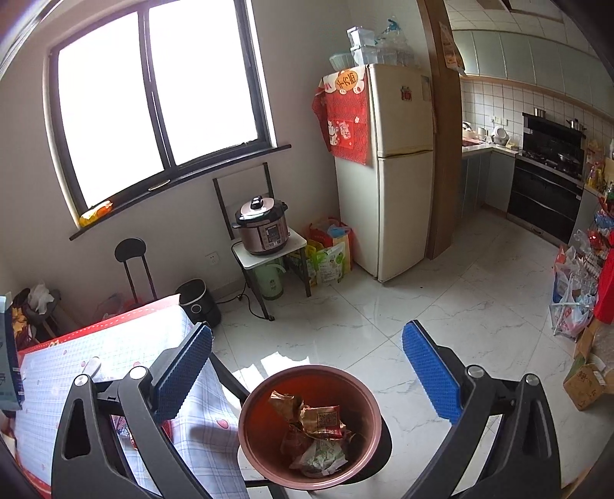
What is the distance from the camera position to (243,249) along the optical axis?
1406 mm

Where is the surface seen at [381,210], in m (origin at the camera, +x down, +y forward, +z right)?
(-0.254, 1.289, 0.432)

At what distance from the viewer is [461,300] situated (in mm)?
1318

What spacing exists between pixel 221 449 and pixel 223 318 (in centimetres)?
129.8

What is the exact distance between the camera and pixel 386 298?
1476 mm

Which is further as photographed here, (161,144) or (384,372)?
(161,144)

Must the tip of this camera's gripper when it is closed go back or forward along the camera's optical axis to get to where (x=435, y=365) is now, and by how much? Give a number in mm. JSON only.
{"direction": "back", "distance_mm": 50}

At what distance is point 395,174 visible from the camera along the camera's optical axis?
46.28 inches

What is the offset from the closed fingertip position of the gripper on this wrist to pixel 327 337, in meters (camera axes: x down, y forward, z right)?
(0.437, 1.175, 0.128)

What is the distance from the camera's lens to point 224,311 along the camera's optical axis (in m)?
1.589

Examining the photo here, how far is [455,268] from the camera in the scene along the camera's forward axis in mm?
1576

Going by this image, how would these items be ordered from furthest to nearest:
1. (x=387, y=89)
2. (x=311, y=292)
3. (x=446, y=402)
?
(x=311, y=292) → (x=387, y=89) → (x=446, y=402)

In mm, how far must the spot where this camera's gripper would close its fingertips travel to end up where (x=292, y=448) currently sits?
474

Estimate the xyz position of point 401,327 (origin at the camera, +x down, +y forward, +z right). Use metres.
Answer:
(0.426, 1.264, 0.564)

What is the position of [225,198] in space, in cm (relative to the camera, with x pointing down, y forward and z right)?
(-36.1, 141.8, -50.7)

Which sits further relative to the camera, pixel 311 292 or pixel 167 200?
pixel 311 292

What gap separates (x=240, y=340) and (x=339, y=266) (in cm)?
83.0

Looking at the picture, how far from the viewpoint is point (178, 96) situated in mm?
1076

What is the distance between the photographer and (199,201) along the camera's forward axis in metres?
1.337

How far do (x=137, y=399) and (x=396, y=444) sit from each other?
44.34 inches

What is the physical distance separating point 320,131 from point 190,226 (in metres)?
1.084

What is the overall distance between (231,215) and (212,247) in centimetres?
25.3

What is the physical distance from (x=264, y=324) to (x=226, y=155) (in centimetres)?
113.6

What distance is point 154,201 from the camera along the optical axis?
3.873 ft

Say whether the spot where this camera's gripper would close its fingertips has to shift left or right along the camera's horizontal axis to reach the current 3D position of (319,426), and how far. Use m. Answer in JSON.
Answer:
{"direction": "right", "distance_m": 0.024}

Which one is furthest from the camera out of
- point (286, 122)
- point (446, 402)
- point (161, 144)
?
point (286, 122)

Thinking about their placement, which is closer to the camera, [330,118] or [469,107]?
[330,118]
